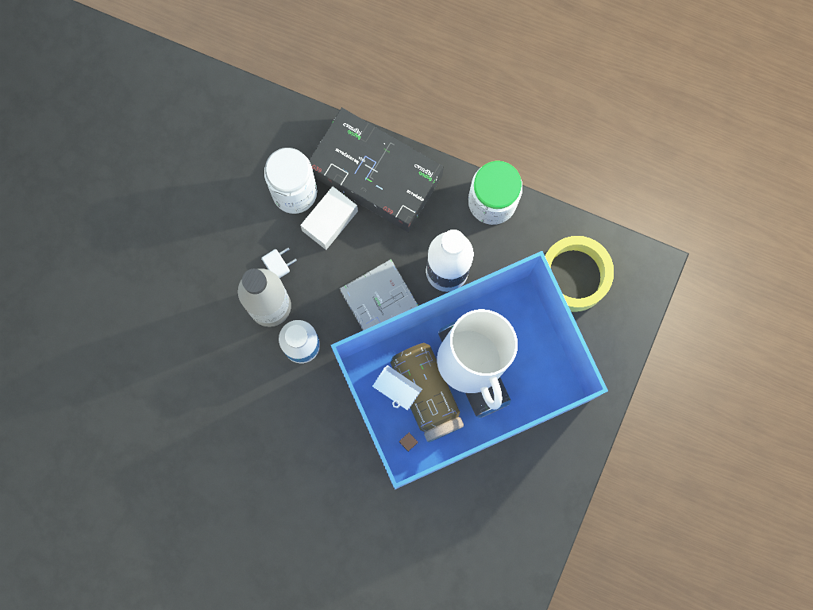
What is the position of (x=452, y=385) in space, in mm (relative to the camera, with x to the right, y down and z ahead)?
(62, 108, 1954)

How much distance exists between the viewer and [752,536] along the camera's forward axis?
2771 mm

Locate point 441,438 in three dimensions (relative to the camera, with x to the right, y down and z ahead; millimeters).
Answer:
(48, 185, 2021)

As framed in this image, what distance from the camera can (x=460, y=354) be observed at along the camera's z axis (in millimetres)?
1973

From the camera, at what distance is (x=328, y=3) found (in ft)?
9.542

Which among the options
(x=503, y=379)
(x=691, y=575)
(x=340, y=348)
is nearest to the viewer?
(x=340, y=348)

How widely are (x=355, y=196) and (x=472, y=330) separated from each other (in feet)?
0.823

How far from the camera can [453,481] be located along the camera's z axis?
2016 mm

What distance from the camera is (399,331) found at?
2.020 metres

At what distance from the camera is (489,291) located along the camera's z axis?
2.024 meters

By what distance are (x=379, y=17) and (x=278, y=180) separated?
1.068 meters

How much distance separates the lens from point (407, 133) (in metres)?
2.873

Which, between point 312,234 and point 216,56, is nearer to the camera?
point 312,234

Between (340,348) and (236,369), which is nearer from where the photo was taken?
(340,348)

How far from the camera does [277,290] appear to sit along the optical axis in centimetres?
189.3

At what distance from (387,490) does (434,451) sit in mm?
84

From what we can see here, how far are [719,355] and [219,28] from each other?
1177mm

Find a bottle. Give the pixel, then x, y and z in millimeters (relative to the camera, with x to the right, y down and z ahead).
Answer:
(264, 297), at (-182, -10, 1871)
